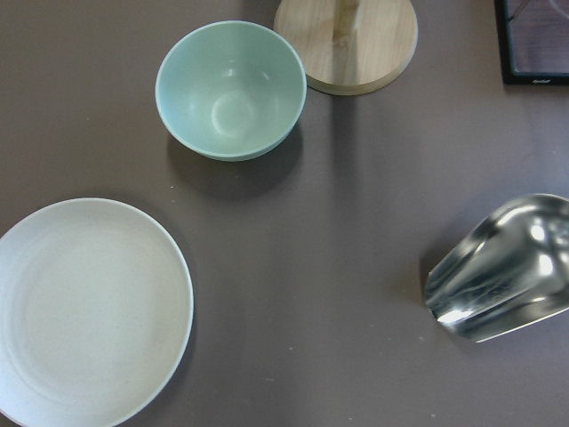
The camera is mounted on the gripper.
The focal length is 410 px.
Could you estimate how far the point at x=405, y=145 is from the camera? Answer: roughly 40 cm
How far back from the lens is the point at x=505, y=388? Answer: roughly 35 cm
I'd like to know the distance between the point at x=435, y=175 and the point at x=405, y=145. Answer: roughly 4 cm
